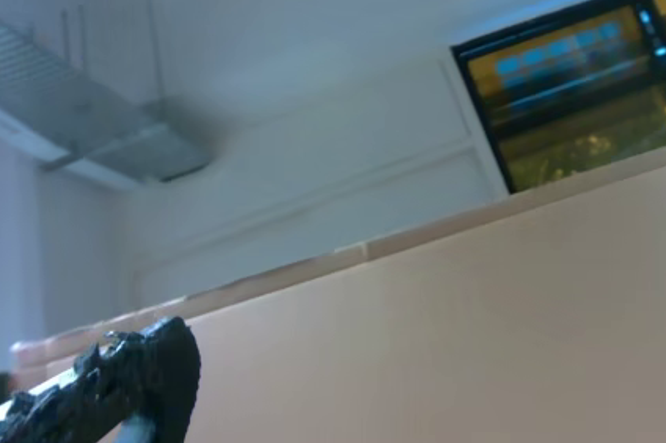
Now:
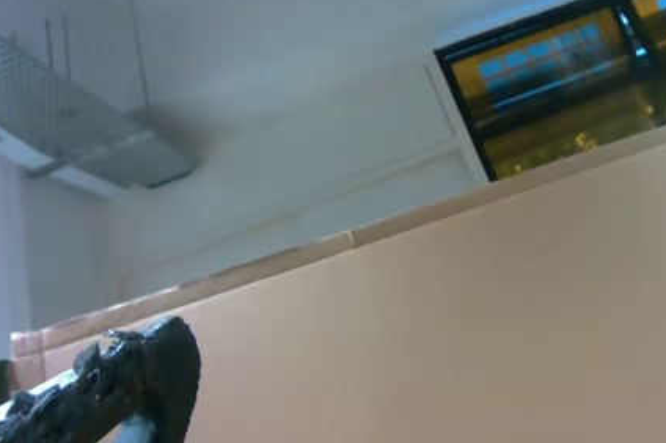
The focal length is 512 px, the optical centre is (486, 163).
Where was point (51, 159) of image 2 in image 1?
[66, 152]
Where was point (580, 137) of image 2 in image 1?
[594, 135]
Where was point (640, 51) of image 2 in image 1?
[660, 50]
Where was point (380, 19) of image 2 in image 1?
[396, 15]
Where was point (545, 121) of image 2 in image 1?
[562, 121]
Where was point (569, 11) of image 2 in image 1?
[588, 9]
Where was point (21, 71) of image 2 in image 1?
[36, 64]
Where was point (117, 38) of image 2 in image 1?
[131, 31]
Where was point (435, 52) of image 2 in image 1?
[452, 49]
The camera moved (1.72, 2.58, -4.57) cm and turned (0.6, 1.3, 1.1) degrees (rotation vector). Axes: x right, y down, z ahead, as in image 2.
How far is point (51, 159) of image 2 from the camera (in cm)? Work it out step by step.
Same point in image 1: (66, 152)
Lens distortion: too large to triangulate
Depth by eye ≈ 231.2 cm
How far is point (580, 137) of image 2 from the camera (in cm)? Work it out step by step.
Same point in image 1: (594, 135)
Lens distortion: small
Without the rotation = (594, 135) rotated by (-0.6, -1.3, -1.1) degrees = (581, 139)
Disparity in y = 139 − 137 = 2 px, too small to triangulate
Depth by eye ≈ 261.8 cm
